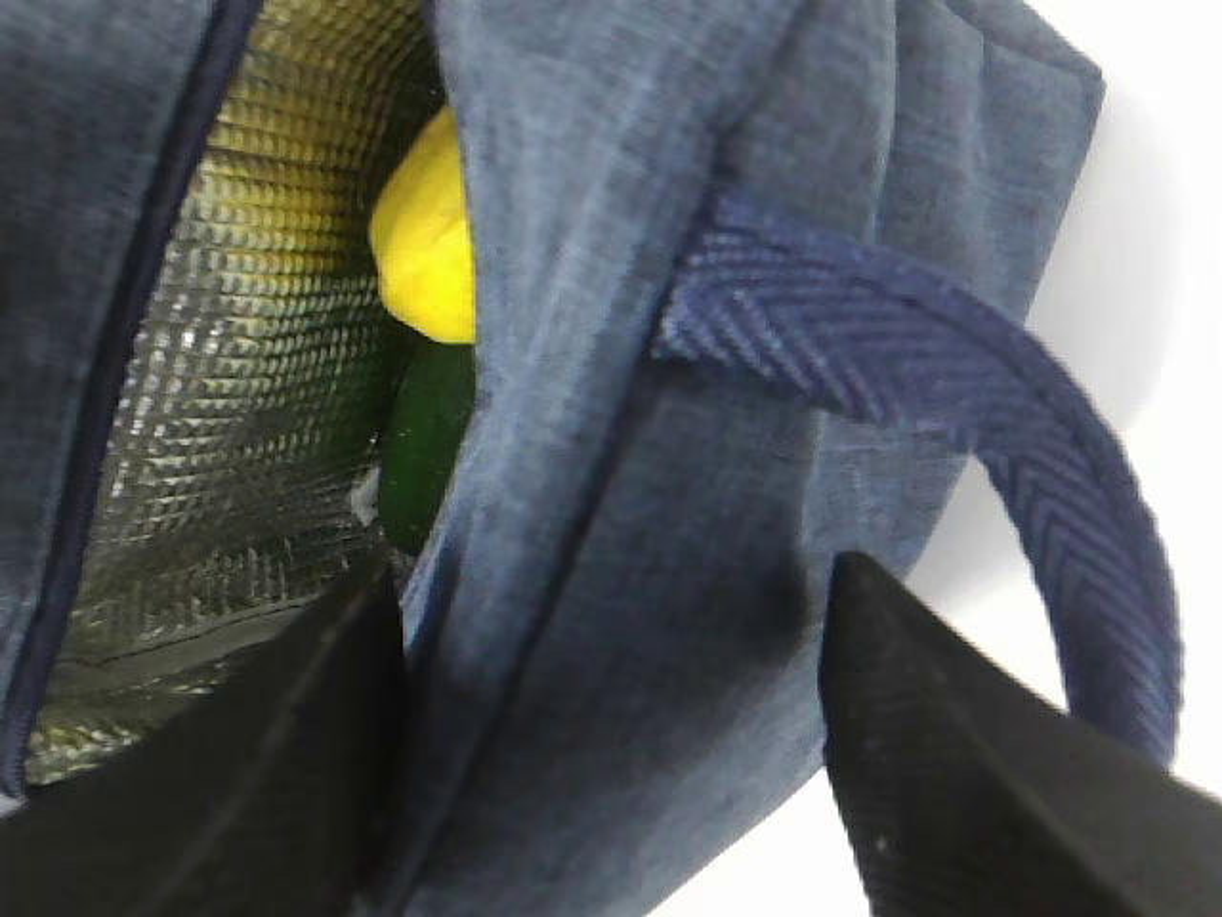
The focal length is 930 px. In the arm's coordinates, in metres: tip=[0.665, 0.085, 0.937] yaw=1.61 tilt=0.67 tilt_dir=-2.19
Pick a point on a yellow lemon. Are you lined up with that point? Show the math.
Yellow lemon: at (417, 234)
Going straight down, the gripper lands at: (606, 620)
Offset right in the image ≈ -0.089 m
Offset up in the image ≈ 0.066 m
Image right, in the arm's axes = (cos(yaw), sin(yaw)) = (cos(1.61), sin(1.61)) = (-0.039, 0.999)
Image up, in the arm's axes = (-sin(yaw), cos(yaw)) = (-0.999, -0.039)
Move = offset right × image right + offset up × image up = -0.089 × (-0.039, 0.999) + 0.066 × (-0.999, -0.039) = (-0.062, -0.091) m
Goal = tip + move = (0.665, 0.085) + (-0.062, -0.091) = (0.603, -0.006) m
Length of the move = √((-0.062)² + (-0.091)²) = 0.110 m
Lined up (within 0.02 m)? 0.110 ≥ 0.02, so no
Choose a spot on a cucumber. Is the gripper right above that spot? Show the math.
Cucumber: at (434, 400)
Going straight down, the gripper lands at: (606, 620)
Offset right in the image ≈ -0.127 m
Offset up in the image ≈ 0.026 m
Image right, in the arm's axes = (cos(yaw), sin(yaw)) = (cos(1.61), sin(1.61)) = (-0.039, 0.999)
Image up, in the arm's axes = (-sin(yaw), cos(yaw)) = (-0.999, -0.039)
Move = offset right × image right + offset up × image up = -0.127 × (-0.039, 0.999) + 0.026 × (-0.999, -0.039) = (-0.021, -0.128) m
Goal = tip + move = (0.665, 0.085) + (-0.021, -0.128) = (0.644, -0.043) m
Length of the move = √((-0.021)² + (-0.128)²) = 0.130 m
Lined up (within 0.02 m)? 0.130 ≥ 0.02, so no
